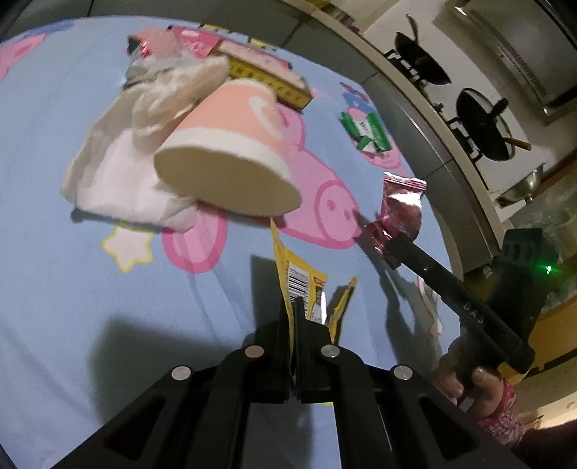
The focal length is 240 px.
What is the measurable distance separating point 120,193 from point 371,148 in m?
0.30

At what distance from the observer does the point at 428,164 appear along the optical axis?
62.9 cm

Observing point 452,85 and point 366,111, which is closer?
point 366,111

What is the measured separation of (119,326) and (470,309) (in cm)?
20.7

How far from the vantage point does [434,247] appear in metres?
0.33

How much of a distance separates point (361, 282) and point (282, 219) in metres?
0.09

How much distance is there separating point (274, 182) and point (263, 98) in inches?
2.54

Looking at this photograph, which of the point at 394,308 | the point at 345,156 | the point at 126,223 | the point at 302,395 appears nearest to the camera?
the point at 302,395

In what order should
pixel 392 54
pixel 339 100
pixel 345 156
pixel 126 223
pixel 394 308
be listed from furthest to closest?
pixel 392 54, pixel 339 100, pixel 345 156, pixel 394 308, pixel 126 223

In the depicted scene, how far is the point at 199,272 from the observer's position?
119 mm

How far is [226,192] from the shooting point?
0.12 m

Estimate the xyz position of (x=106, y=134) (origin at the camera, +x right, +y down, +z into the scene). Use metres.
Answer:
(-0.092, -0.052, 0.084)

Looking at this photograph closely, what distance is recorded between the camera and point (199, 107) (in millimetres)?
116

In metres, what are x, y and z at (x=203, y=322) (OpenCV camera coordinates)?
(-0.044, 0.045, 0.110)

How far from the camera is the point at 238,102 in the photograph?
12.0 cm

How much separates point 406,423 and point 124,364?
0.12 meters

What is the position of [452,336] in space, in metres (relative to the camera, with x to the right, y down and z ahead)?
(0.264, 0.161, 0.283)

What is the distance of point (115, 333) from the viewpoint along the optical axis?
0.265ft

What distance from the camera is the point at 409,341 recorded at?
0.679 feet

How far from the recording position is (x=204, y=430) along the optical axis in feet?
0.13

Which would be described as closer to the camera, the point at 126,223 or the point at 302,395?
the point at 302,395

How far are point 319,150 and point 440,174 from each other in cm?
60.0

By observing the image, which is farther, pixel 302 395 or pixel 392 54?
pixel 392 54
